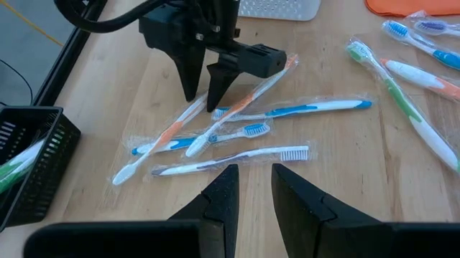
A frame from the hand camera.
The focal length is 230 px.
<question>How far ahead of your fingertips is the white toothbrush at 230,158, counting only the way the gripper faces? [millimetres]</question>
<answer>Approx. 150 mm</answer>
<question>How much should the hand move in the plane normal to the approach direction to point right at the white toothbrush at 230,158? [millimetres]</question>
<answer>Left: 13 mm and down: 68 mm</answer>
